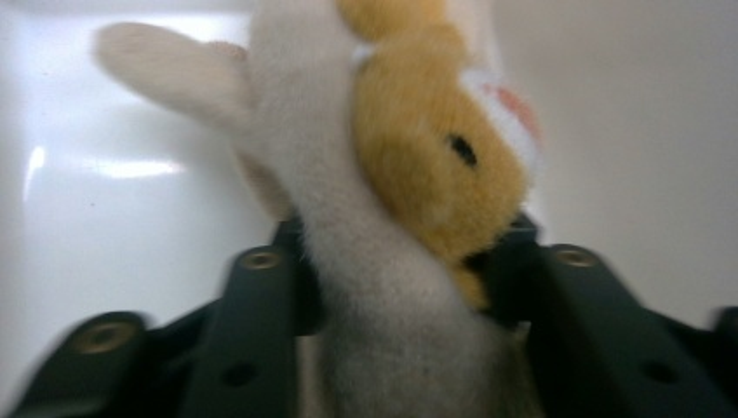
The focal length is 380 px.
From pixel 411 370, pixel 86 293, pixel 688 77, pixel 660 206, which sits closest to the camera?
pixel 411 370

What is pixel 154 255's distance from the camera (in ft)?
0.399

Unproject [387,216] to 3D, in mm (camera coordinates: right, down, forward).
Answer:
(4, 2, 78)

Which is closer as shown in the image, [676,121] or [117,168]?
[117,168]

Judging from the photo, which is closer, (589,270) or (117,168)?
(589,270)

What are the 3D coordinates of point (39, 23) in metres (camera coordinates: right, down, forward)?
(-0.108, -0.061, 0.123)

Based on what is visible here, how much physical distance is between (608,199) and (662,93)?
77 millimetres

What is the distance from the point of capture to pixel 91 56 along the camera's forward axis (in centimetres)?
12.5

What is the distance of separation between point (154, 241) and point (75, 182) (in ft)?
0.099

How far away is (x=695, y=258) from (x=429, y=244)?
0.553ft

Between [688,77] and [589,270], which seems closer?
[589,270]

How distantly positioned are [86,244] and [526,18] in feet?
0.686

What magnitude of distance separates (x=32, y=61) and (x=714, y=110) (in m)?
0.306

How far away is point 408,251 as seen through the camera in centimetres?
7.6

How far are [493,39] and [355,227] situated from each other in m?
0.144

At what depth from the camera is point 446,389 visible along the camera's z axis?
70 mm

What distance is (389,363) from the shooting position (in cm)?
7.2

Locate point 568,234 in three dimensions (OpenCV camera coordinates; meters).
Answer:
(0.085, 0.011, 0.159)

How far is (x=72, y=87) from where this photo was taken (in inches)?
4.81

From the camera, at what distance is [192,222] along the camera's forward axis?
111 millimetres

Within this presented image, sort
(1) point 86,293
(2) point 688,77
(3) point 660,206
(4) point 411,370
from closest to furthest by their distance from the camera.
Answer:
(4) point 411,370, (1) point 86,293, (3) point 660,206, (2) point 688,77

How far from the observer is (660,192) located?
0.582 ft

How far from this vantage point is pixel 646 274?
0.163 m
